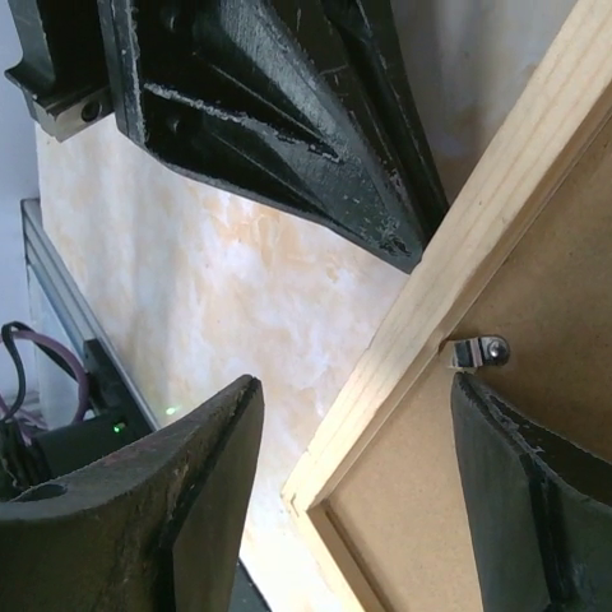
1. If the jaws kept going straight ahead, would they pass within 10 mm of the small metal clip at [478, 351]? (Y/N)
N
